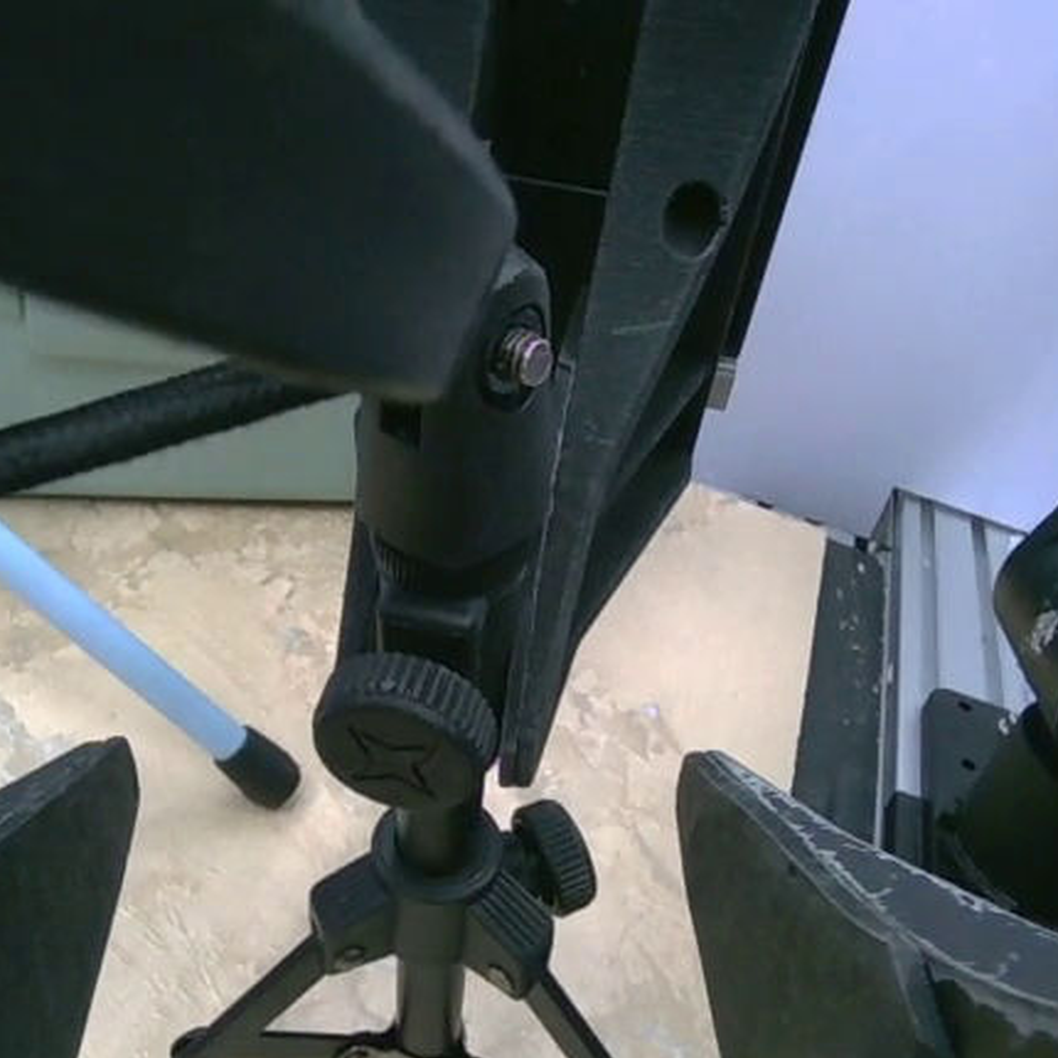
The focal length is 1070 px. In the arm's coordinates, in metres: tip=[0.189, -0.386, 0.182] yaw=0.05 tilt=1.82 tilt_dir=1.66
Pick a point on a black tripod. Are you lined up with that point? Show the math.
Black tripod: pixel (446, 899)
Going straight down, the gripper lands at: (404, 770)
Error right in the picture ≈ 0.011 m
Error up in the picture ≈ 0.005 m, ignoring height (the point only appears below the landing spot because of the viewpoint)
Picture right, in the arm's axes = (cos(yaw), sin(yaw)) = (cos(0.05), sin(0.05)) = (0.999, 0.050)
Picture up, in the arm's axes = (-sin(yaw), cos(yaw)) = (-0.050, 0.999)
Move = error right × picture right + error up × picture up = 0.011 × (0.999, 0.050) + 0.005 × (-0.050, 0.999) = (0.011, 0.006) m
Goal = tip + move = (0.189, -0.386) + (0.011, 0.006) = (0.200, -0.380) m
Length of the move = √(0.011² + 0.006²) = 0.013 m
Lined up (within 0.02 m)? 0.013 < 0.02, so yes
